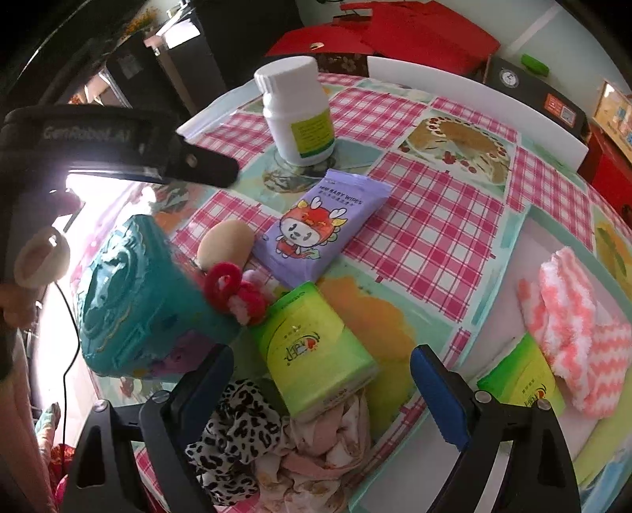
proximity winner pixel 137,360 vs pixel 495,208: pixel 137,360
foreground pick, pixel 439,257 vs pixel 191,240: pixel 439,257
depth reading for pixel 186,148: 0.082 meters
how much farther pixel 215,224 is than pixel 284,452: 0.100 meters
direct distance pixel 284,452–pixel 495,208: 0.235 meters
